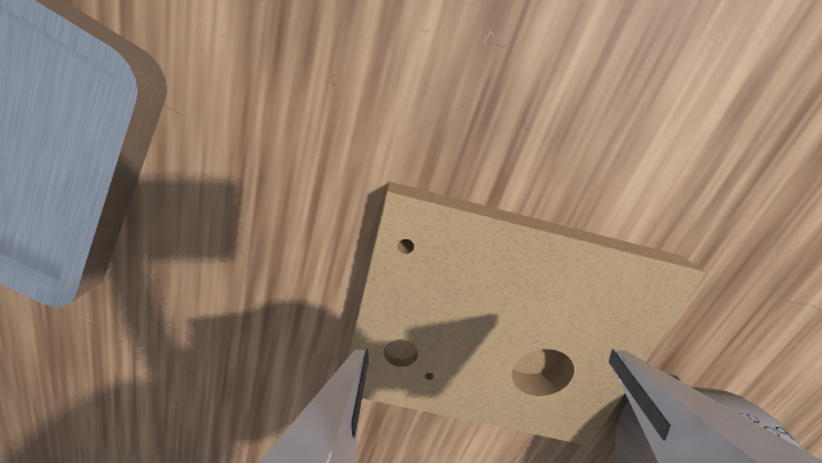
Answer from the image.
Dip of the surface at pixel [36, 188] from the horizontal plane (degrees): 0°
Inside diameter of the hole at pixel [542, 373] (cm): 3 centimetres
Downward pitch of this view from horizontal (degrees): 67°
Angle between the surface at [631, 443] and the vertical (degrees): 0°
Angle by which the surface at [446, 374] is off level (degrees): 0°
